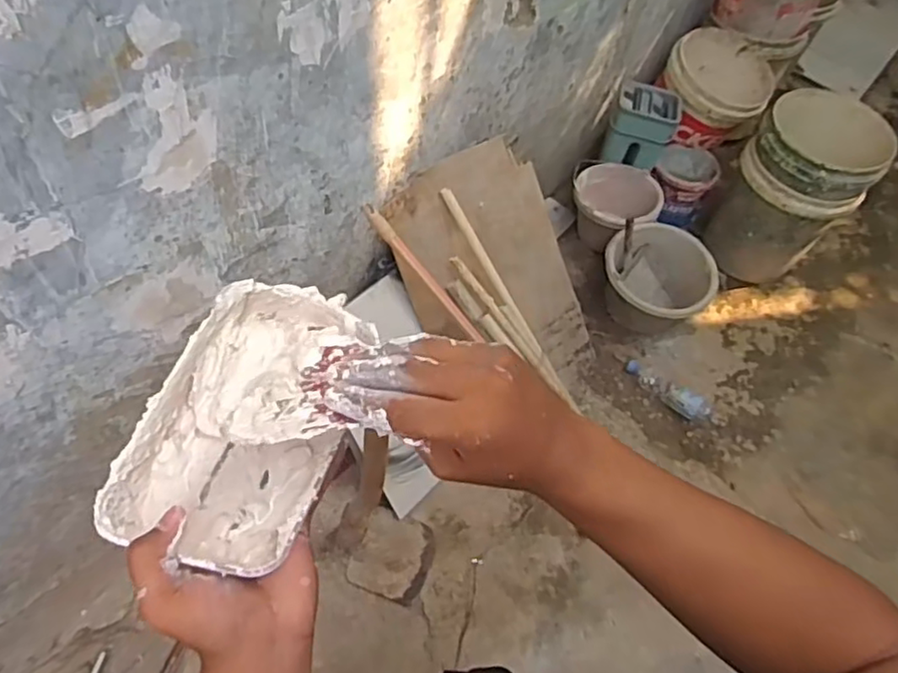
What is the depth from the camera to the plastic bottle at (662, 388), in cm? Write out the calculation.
Opposite edges: (623, 367), (711, 415)
Real span across the line of sight: about 26.2 cm
Apparent span = sqrt((711 - 623)^2 + (415 - 367)^2) = 100 px
Focal length: about 660 px
Depth = focal length * real span / apparent span = 660 * 26.2 / 100 = 172.9 cm
